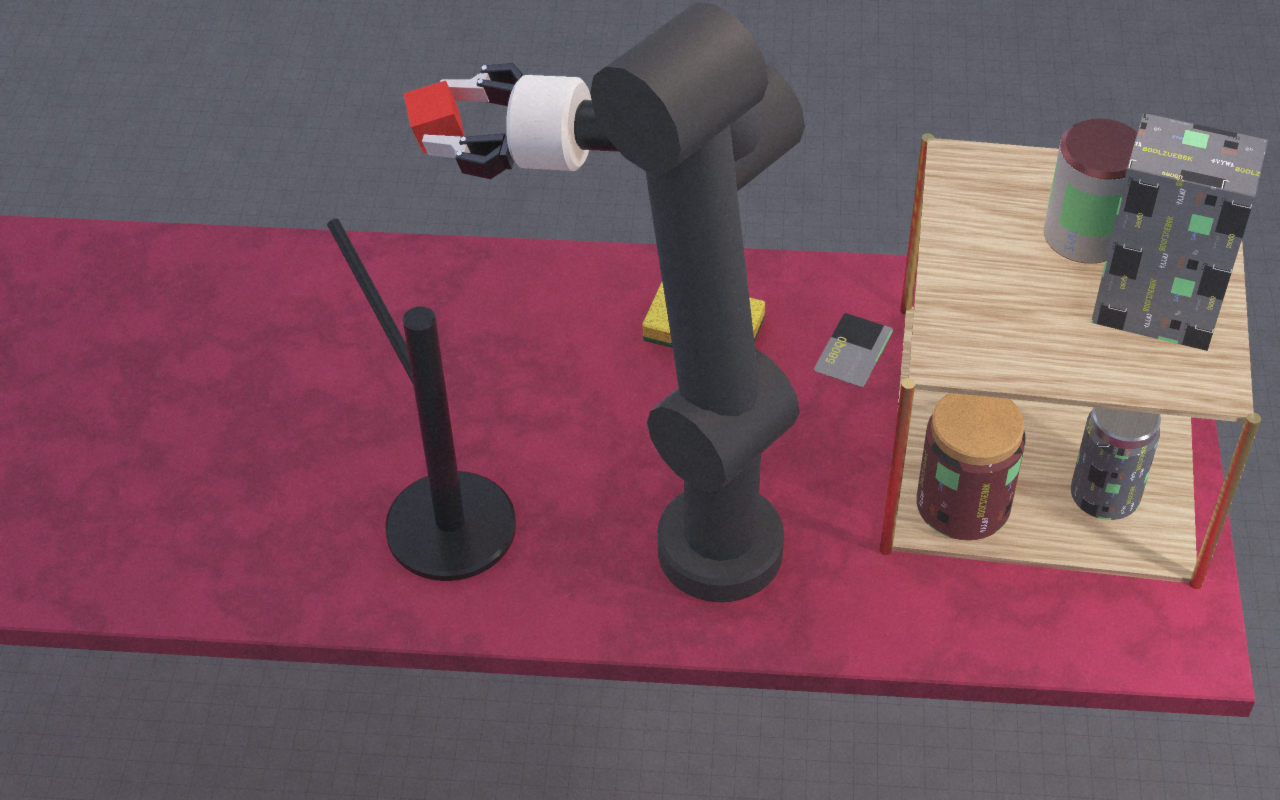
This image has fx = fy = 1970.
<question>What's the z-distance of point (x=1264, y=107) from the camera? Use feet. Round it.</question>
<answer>11 ft.</answer>
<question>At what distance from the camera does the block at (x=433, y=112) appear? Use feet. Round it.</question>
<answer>6 ft.</answer>
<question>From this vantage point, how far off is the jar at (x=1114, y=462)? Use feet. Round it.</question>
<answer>6 ft.</answer>
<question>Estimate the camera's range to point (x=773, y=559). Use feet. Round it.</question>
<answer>6 ft.</answer>
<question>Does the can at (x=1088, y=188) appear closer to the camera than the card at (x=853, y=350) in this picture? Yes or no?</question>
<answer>Yes.</answer>
